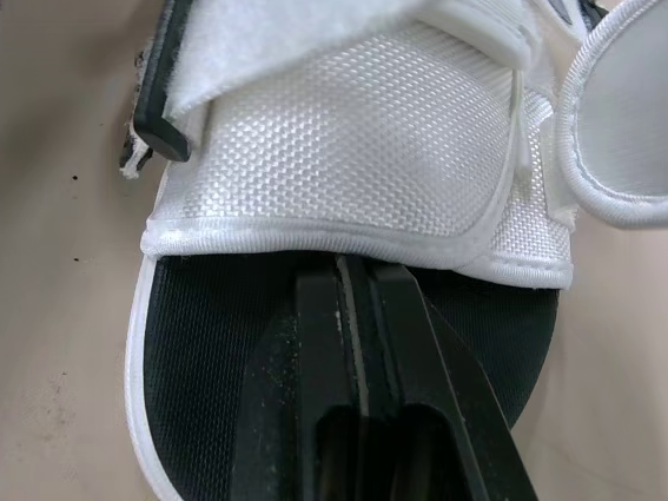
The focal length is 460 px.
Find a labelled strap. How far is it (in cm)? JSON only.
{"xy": [619, 111], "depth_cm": 10.0}
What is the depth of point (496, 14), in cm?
9.8
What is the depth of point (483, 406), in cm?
5.9
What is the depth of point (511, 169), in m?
0.105
